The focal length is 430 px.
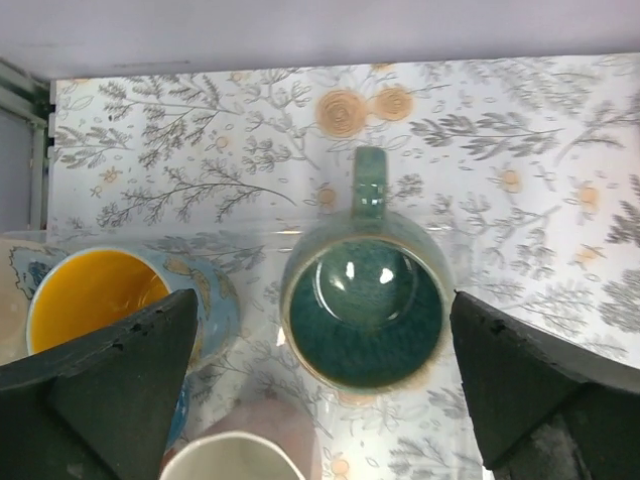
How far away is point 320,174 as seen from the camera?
0.34 m

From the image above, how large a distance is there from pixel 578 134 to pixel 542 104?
0.04 metres

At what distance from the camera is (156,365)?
11.5 centimetres

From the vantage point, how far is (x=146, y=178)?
1.145 ft

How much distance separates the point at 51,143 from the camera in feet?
1.23

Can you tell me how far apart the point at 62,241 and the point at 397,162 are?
0.27 metres

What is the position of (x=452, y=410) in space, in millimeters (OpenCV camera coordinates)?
(97, 125, 313)

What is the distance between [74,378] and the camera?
0.258 ft

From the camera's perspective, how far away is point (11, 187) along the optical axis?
37.8cm

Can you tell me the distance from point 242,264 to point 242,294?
2.3 centimetres

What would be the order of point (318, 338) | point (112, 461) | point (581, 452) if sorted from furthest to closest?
point (318, 338) → point (112, 461) → point (581, 452)

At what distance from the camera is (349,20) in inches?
11.46

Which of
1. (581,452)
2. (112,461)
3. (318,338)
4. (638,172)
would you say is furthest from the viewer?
(638,172)

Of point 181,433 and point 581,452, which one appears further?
point 181,433

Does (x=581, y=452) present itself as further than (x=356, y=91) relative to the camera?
No

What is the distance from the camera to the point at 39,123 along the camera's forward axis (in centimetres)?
38.9

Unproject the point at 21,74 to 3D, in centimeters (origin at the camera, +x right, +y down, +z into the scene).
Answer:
(-24.8, -13.8, 36.2)

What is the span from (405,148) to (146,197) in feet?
0.68

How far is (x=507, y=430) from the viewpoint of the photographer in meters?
0.10

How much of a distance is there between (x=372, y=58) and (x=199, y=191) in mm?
171

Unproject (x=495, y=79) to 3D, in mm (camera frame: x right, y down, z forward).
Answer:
(135, -123, 330)

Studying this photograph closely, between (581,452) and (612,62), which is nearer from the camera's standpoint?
(581,452)

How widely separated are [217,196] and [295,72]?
0.12 meters
